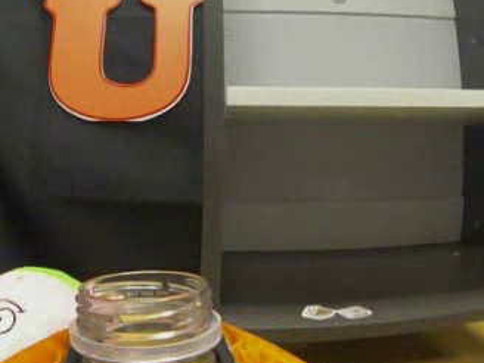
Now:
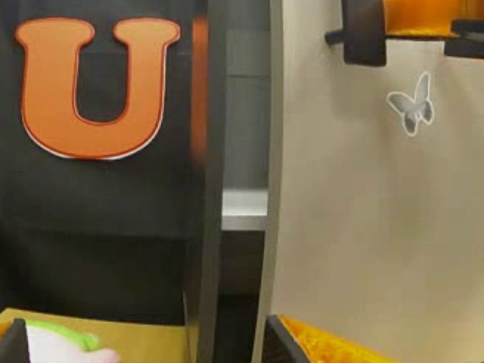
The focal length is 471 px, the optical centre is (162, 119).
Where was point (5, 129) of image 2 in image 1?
[32, 95]
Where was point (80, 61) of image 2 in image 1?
[107, 25]
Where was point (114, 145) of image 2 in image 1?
[140, 106]
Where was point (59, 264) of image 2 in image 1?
[84, 236]
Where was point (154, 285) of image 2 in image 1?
[183, 257]
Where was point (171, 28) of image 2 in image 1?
out of view
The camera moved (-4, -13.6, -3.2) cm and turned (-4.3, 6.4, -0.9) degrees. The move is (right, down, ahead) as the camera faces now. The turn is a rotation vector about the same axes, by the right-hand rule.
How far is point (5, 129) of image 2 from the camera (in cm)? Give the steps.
In image 1: (32, 95)
Lens distortion: too large to triangulate
Depth ≈ 82.4 cm
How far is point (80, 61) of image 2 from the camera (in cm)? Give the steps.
In image 1: (107, 25)
Lens distortion: too large to triangulate
Depth ≈ 81.9 cm
